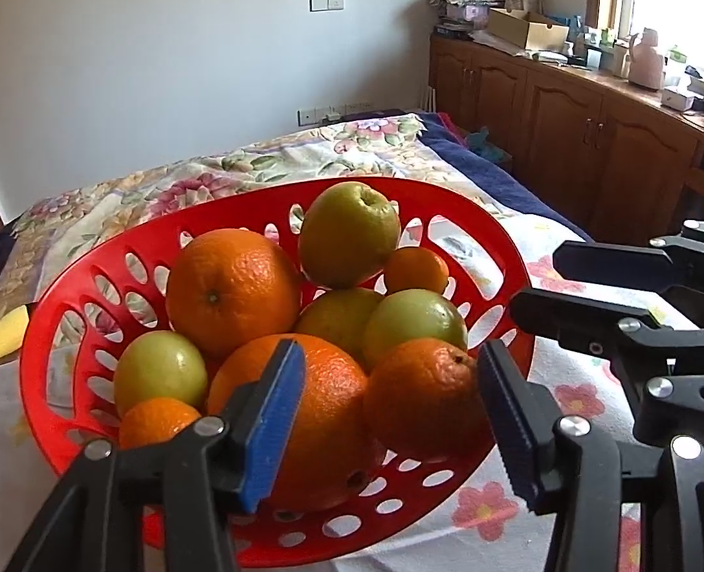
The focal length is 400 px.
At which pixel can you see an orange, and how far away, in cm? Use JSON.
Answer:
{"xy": [428, 394], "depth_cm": 12.0}

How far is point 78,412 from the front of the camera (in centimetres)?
14.7

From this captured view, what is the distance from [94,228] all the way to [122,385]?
93.6 centimetres

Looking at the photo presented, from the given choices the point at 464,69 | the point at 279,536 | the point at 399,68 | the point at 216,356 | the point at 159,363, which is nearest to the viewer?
the point at 279,536

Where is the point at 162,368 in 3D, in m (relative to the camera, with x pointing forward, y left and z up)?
(0.167, 0.088, -0.039)

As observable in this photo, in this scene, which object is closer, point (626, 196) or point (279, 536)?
point (279, 536)

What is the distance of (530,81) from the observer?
4.285 feet

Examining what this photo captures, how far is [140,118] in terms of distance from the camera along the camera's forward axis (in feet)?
5.213

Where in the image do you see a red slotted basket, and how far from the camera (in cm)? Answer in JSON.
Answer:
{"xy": [72, 284], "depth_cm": 18.2}

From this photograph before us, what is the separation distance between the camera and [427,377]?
122mm

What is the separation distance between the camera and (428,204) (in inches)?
9.02

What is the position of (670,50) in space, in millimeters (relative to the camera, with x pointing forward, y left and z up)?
(886, -1129, 824)

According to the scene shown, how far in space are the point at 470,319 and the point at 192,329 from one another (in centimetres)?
14.0

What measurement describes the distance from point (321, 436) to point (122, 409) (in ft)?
0.329

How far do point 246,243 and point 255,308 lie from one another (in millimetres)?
35

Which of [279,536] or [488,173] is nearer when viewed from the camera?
[279,536]

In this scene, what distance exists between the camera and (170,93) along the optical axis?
1573mm

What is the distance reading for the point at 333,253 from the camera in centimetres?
21.5

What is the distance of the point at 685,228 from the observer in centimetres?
13.1
